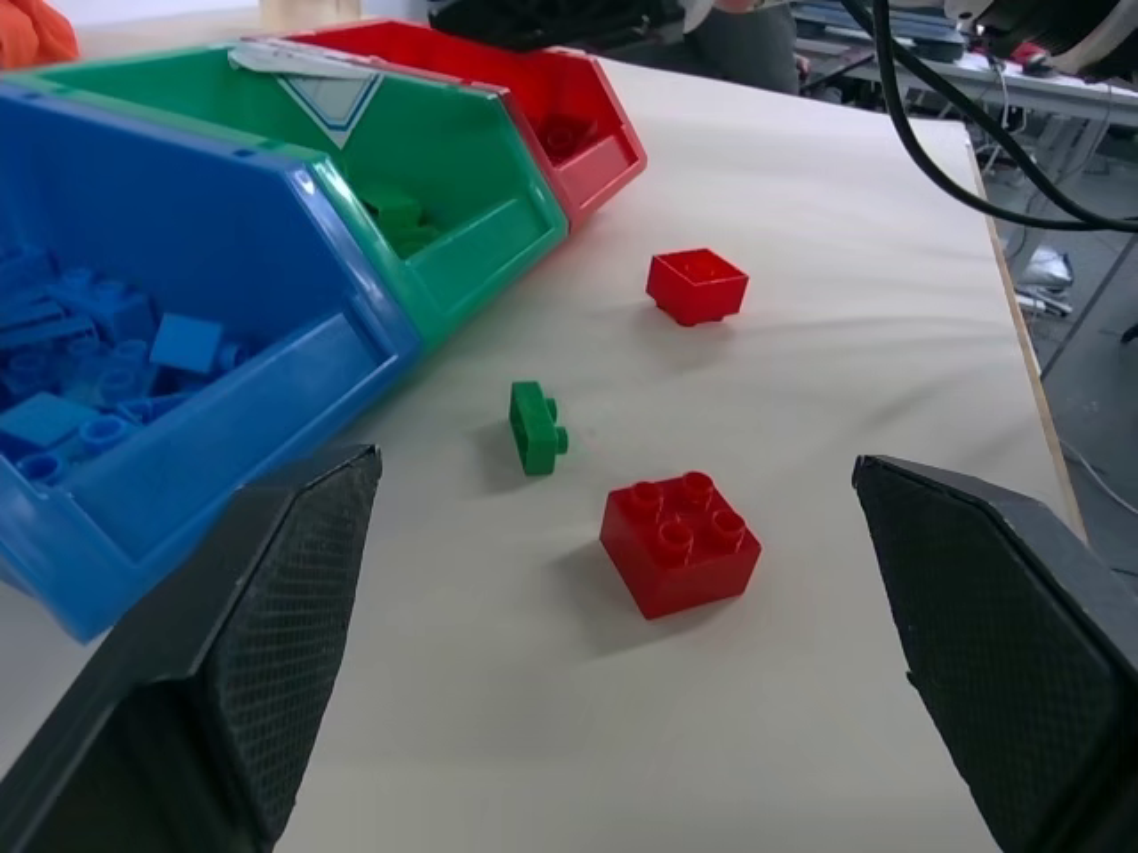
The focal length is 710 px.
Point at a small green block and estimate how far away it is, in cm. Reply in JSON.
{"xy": [539, 439], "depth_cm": 21.6}
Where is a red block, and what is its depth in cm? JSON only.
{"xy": [685, 551], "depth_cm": 17.3}
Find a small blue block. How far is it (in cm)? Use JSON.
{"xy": [187, 342], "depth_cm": 20.4}
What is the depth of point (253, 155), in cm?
20.5
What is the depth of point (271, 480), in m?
0.080
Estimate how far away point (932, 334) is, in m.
0.321
